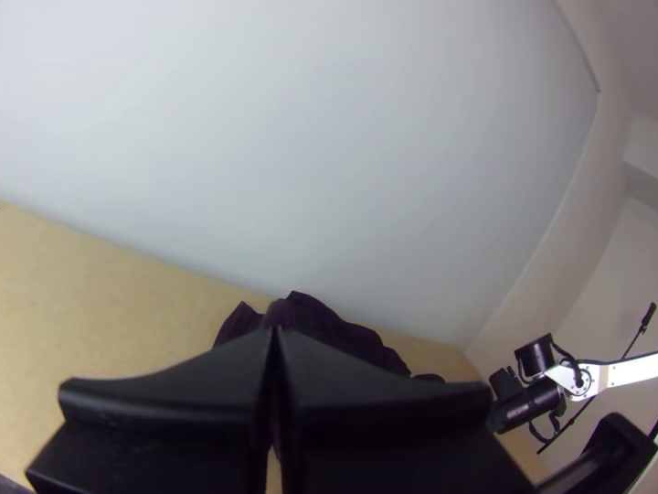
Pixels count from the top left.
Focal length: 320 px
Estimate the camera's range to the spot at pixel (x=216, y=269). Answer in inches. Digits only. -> 24.9
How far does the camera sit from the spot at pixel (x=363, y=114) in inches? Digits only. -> 23.5
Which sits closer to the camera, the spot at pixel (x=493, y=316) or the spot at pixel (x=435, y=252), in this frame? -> spot at pixel (x=435, y=252)
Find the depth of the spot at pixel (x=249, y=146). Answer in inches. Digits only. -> 21.6
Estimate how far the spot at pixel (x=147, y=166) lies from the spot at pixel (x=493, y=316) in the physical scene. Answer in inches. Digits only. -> 50.8
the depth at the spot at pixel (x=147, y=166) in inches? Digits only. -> 19.4
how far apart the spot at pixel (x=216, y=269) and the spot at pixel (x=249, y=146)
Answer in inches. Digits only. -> 10.5
